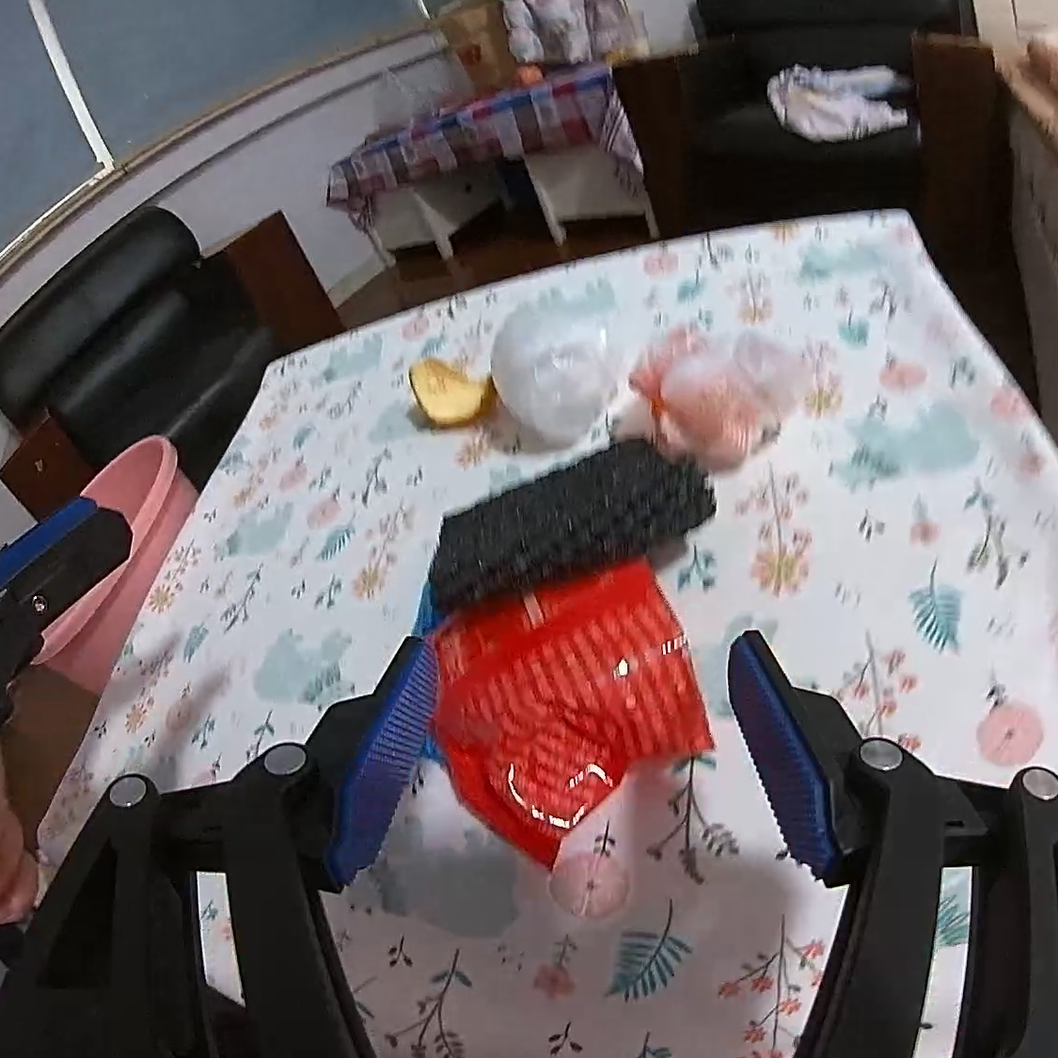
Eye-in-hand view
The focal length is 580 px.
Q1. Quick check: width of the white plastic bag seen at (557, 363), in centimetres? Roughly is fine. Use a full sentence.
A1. In reality, the white plastic bag seen at (557, 363) is 6 centimetres wide.

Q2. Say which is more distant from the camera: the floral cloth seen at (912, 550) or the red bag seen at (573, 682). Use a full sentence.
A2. When the floral cloth seen at (912, 550) and the red bag seen at (573, 682) are compared by camera distance, the farther is the floral cloth.

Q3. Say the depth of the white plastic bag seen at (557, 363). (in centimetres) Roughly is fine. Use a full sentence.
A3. From where the picture was taken, the white plastic bag seen at (557, 363) is about 25 centimetres away.

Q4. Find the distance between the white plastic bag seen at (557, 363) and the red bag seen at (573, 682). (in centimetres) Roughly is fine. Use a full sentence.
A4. The distance of the white plastic bag seen at (557, 363) from the red bag seen at (573, 682) is about 15 centimetres.

